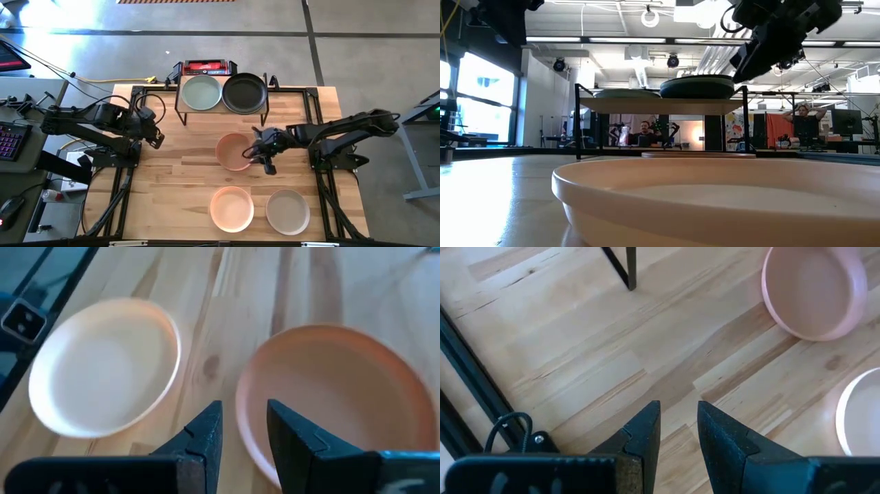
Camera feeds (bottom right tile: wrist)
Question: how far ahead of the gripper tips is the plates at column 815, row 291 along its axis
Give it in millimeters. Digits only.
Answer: 299

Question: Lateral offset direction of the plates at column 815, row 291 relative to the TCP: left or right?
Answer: right

